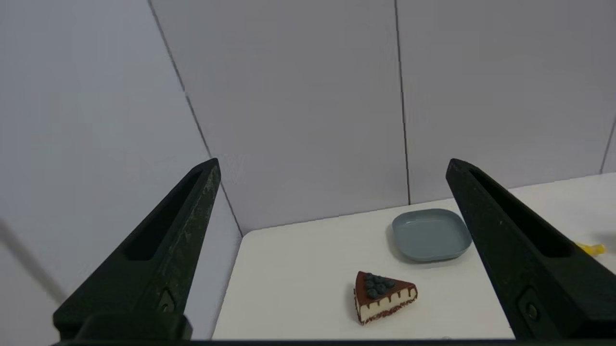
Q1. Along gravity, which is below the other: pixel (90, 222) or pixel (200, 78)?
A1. It's pixel (90, 222).

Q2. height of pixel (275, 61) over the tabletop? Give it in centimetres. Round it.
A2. It's 37 centimeters up.

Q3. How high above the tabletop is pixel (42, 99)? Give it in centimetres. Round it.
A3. Its height is 42 centimeters.

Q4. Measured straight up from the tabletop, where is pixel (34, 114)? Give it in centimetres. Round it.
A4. It's 41 centimeters up.

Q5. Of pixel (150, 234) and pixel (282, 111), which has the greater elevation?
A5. Pixel (150, 234) is higher.

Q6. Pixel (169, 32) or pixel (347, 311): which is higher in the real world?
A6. It's pixel (169, 32).

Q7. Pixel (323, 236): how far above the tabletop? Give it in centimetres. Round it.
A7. Its height is 0 centimeters.

